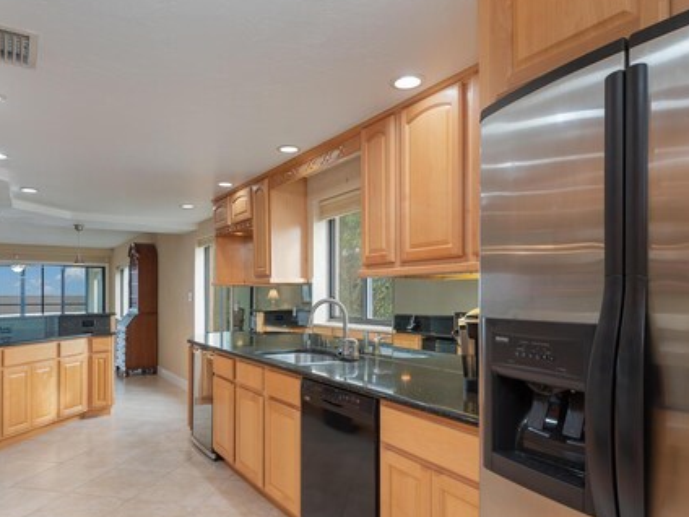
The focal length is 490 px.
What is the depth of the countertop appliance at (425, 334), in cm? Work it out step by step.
Edges: (393, 331), (456, 331)
Physical size ≈ 33.7 cm
Size in the image = 456 - 393 = 63 px
Distance from the camera = focal length × physical size / size in the image = 490 × 33.7 / 63 = 262.1 cm
